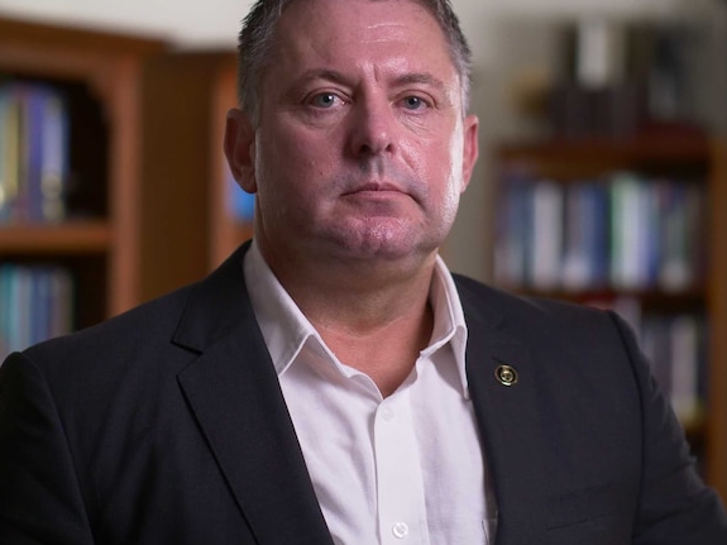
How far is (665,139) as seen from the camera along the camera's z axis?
178 inches

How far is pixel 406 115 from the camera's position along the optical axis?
138 centimetres

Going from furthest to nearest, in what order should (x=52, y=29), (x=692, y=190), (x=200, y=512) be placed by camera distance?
(x=692, y=190) > (x=52, y=29) > (x=200, y=512)

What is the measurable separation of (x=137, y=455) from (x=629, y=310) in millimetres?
3468

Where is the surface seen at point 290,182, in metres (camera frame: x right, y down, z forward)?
(-0.08, -0.09, 1.36)

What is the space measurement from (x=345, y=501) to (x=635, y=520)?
34 centimetres

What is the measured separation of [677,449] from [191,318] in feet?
1.88

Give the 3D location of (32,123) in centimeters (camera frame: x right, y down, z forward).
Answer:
(-83, -37, 328)

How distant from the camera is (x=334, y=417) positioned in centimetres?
137

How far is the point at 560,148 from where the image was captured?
182 inches

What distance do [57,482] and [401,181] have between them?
17.6 inches

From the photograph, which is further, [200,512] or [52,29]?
[52,29]

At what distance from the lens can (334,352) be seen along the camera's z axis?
1.43 m

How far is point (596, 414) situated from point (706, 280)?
10.2 feet

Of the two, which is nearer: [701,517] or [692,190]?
[701,517]

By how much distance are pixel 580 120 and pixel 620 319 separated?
320cm

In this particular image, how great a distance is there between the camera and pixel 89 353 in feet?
4.35

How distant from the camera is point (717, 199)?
439 cm

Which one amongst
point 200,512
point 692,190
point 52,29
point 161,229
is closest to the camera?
point 200,512

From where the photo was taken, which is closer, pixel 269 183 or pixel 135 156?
pixel 269 183

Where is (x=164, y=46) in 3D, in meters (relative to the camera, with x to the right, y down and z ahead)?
(-0.53, -0.60, 3.47)

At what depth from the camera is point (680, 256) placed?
4485 millimetres

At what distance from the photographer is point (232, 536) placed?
1.26 metres
